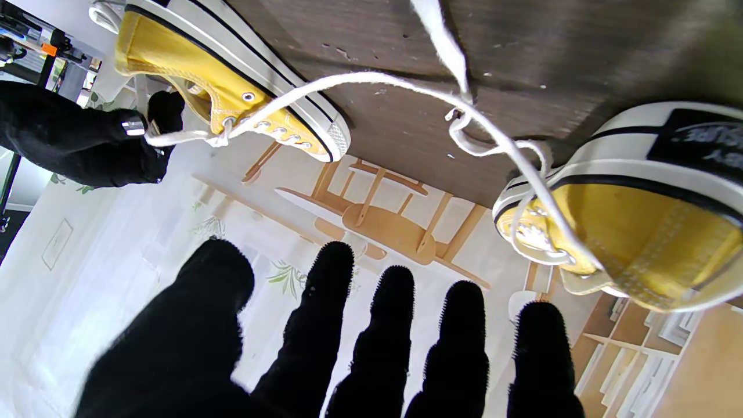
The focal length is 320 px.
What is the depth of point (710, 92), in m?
0.10
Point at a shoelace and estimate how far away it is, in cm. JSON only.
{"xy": [465, 144], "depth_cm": 22.4}
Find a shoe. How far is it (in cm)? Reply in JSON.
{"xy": [646, 187], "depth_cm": 10.7}
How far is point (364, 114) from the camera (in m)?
0.29
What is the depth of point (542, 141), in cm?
18.0
